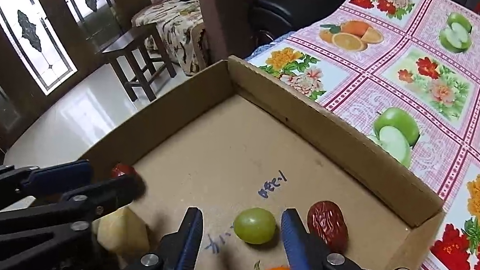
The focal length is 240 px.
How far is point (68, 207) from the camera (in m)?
0.083
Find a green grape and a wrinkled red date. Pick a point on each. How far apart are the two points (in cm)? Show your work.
Green grape: at (254, 224), depth: about 13.1 cm
Wrinkled red date: at (325, 219), depth: about 12.5 cm
Offset across the image: about 4.0 cm
Depth offset = 13.1 - 12.5 = 0.6 cm
Straight-line distance = sqrt(offset across the image^2 + depth offset^2) = sqrt(4.0^2 + 0.6^2) = 4.0 cm
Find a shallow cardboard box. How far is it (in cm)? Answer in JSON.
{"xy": [206, 145], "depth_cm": 19.3}
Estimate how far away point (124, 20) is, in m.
2.366
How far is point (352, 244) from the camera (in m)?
0.128
